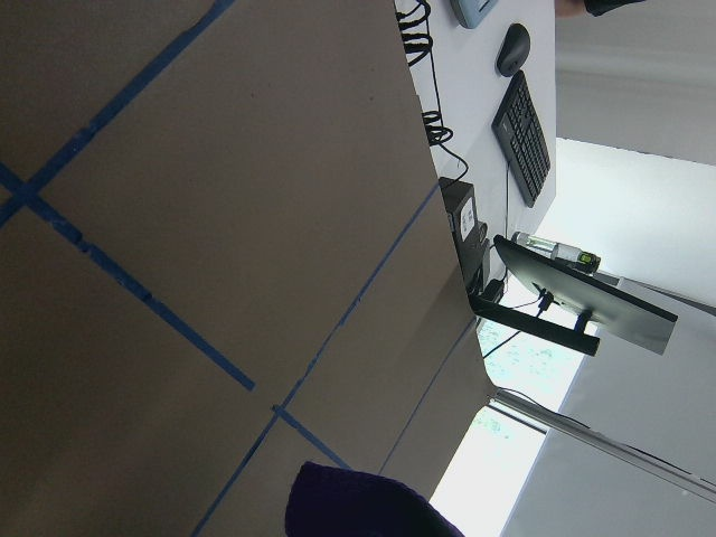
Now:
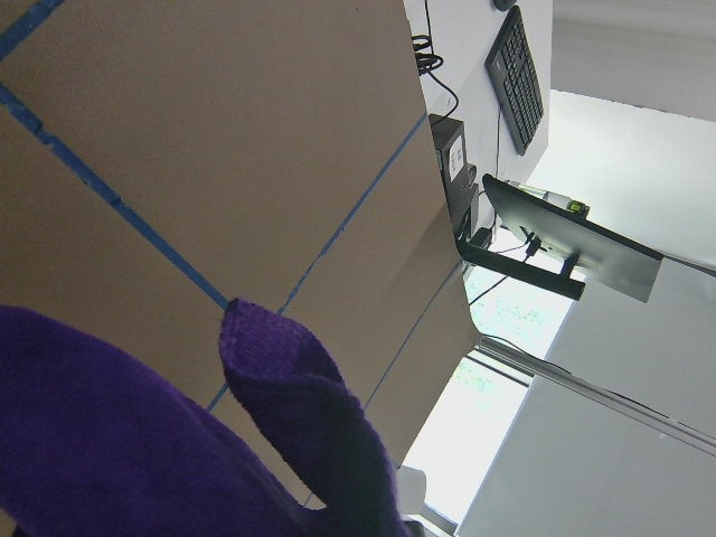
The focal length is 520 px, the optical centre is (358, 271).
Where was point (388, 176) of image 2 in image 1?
[402, 245]
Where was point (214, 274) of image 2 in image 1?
[236, 355]
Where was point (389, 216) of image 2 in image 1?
[404, 282]
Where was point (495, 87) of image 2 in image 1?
[502, 146]
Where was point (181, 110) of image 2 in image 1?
[209, 207]
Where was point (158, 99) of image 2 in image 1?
[188, 200]
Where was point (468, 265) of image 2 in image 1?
[481, 319]
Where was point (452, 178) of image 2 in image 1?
[464, 238]
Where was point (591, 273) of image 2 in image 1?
[605, 327]
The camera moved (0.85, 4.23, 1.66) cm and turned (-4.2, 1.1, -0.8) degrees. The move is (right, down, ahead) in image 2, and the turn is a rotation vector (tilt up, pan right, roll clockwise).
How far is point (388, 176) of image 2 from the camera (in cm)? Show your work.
Same point in image 1: (402, 245)
Lens distortion: small
With the camera's turn undone = (402, 245) rotated by (4.2, -1.1, 0.8) degrees = (393, 207)
Disparity in y = 207 - 176 = 31 px
Pixels from centre = 207 - 271 = -64 px
Depth = (focal length * move down - pixels from centre * move ahead) / disparity = (520 * 4.23 - (-64) * 1.66) / 31 = (2199.6 - (-106.24)) / 31 = 2305.84 / 31 = 74.4 cm
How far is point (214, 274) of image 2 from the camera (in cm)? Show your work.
Same point in image 1: (236, 355)
Lens distortion: small
With the camera's turn undone = (236, 355) rotated by (4.2, -1.1, 0.8) degrees = (226, 315)
Disparity in y = 315 - 274 = 41 px
Pixels from centre = 315 - 271 = 44 px
Depth = (focal length * move down - pixels from centre * move ahead) / disparity = (520 * 4.23 - 44 * 1.66) / 41 = (2199.6 - 73.04) / 41 = 2126.56 / 41 = 51.9 cm
